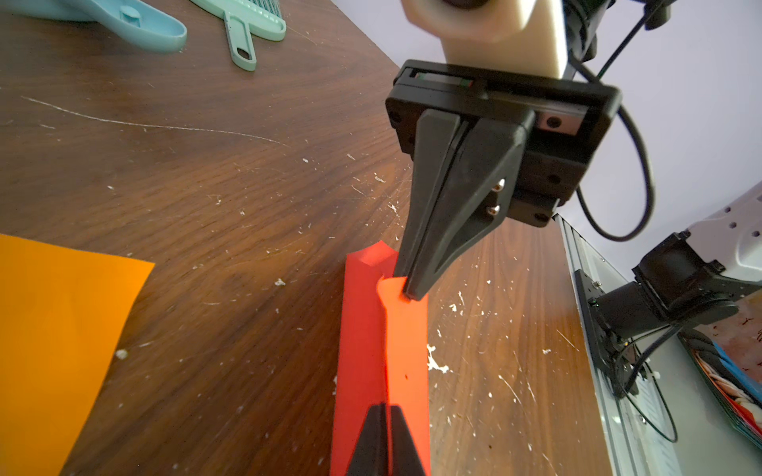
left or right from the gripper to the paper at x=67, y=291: left
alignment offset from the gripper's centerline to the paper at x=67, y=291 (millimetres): 128 left and 28 up
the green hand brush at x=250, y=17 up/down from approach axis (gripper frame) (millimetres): 178 up
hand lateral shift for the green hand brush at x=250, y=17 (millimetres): 146 left
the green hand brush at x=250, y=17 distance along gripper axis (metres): 0.32
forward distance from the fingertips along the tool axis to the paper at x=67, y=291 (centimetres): 3
